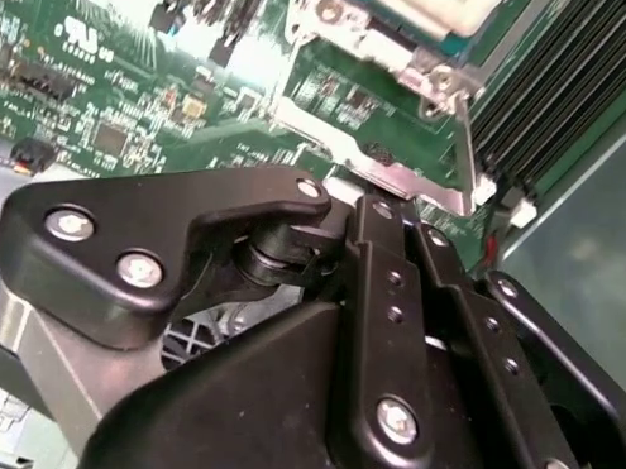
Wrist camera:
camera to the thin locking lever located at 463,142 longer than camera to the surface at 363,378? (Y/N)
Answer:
Y
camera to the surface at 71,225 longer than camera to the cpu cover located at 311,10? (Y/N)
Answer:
N
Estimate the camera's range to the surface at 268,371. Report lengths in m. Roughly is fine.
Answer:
around 0.07 metres
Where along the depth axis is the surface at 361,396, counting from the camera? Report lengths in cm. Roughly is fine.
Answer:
around 7 centimetres
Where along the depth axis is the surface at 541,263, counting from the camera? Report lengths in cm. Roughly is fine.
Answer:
around 19 centimetres
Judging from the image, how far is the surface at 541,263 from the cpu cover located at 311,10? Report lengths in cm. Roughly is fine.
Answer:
around 13 centimetres
